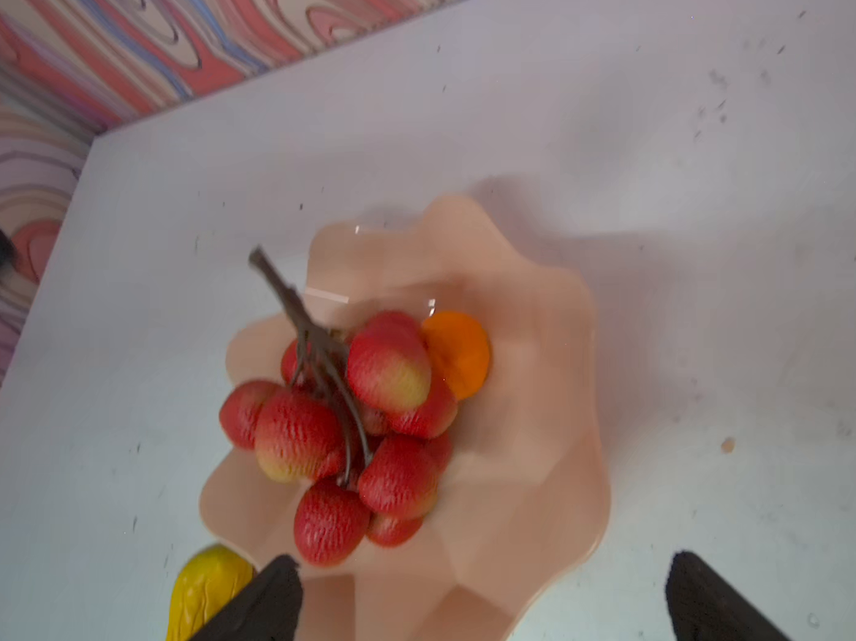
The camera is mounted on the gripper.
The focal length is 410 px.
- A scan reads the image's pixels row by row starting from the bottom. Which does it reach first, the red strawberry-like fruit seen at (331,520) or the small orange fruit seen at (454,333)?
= the red strawberry-like fruit
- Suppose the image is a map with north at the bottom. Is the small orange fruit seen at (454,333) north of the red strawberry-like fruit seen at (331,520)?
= no
